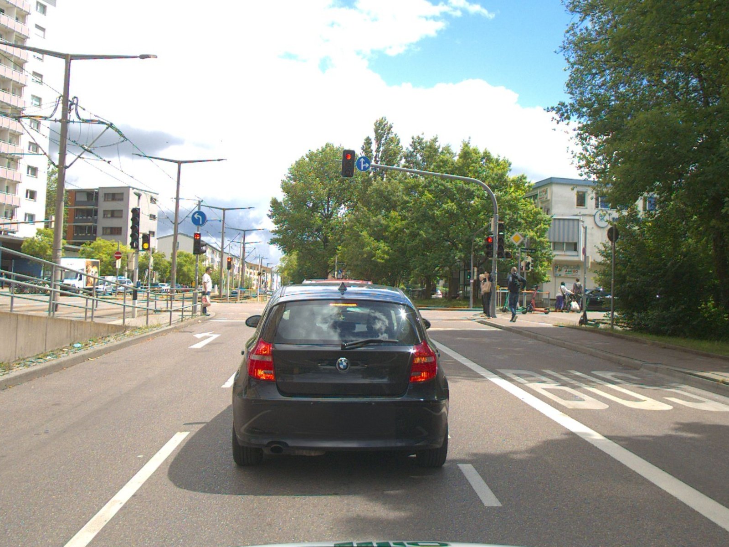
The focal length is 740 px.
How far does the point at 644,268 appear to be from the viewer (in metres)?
21.0

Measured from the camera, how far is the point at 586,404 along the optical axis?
9165mm

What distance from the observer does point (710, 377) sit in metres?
11.2

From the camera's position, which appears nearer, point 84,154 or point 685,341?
point 685,341

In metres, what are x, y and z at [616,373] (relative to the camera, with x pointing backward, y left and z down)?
(-12.47, -4.25, 1.60)

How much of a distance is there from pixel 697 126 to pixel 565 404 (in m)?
8.61

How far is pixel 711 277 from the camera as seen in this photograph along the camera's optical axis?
23741mm

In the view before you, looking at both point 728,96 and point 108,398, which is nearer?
point 108,398

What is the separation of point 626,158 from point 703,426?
8.28 meters

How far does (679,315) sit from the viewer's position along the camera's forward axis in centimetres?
2013

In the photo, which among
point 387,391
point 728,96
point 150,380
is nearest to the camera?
point 387,391

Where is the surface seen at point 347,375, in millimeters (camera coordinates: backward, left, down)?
(-5248, 123, 692)

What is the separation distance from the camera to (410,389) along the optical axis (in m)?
5.32

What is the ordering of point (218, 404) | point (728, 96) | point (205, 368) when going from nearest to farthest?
point (218, 404) < point (205, 368) < point (728, 96)

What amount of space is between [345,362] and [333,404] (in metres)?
0.30

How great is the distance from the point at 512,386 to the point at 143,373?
5567mm

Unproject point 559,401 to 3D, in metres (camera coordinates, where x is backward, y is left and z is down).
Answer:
(-9.32, -2.46, 1.54)

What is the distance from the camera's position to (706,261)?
76.6 feet

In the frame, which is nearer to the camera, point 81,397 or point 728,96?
point 81,397

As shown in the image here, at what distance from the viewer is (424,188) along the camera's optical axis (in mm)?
57542

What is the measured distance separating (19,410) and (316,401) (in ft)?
14.9

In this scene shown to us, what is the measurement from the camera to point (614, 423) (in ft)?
26.0

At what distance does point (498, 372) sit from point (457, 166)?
47.9m
